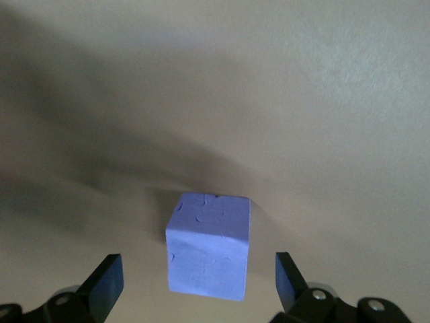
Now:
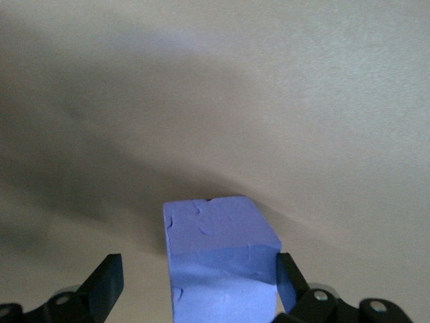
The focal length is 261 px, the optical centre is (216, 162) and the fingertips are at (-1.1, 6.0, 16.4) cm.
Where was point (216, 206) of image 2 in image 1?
[219, 202]
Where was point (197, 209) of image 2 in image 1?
[204, 202]
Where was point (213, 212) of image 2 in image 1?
[214, 206]
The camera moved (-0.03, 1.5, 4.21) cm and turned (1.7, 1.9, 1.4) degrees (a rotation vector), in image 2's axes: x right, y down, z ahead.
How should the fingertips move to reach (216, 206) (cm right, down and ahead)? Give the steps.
In image 1: (219, 202)
Lens distortion: small
Corrected for the turn = (219, 202) rotated by (-1.7, -1.9, -1.4) degrees = (211, 210)
Shift in x = 211 - 216 = -5 px, too small to triangulate
Estimated depth: about 17.4 cm
Right of the camera = (x - centre x) * depth / focal length = (216 - 216) * 17.4 / 261 = 0.0 cm
Down from the camera = (y - centre y) * depth / focal length = (206 - 162) * 17.4 / 261 = 2.9 cm
From the fingertips = (right, down, depth) - fingertips = (0.0, 2.9, 17.4) - (-1.1, 6.0, 16.4) = (1.1, -3.1, 1.0) cm
Between the fingers? no
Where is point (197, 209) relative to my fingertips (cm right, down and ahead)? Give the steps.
In image 1: (204, 202)
Lens distortion: small
Corrected for the turn = (204, 202) rotated by (-1.7, -1.9, -1.4) degrees = (196, 210)
Shift in x = 196 - 197 = -1 px, too small to triangulate
Estimated depth: about 17.1 cm
Right of the camera = (x - centre x) * depth / focal length = (197 - 216) * 17.1 / 261 = -1.2 cm
Down from the camera = (y - centre y) * depth / focal length = (209 - 162) * 17.1 / 261 = 3.1 cm
From the fingertips = (right, down, depth) - fingertips = (-1.2, 3.1, 17.1) - (-1.1, 6.0, 16.4) = (-0.1, -2.9, 0.7) cm
Between the fingers? no
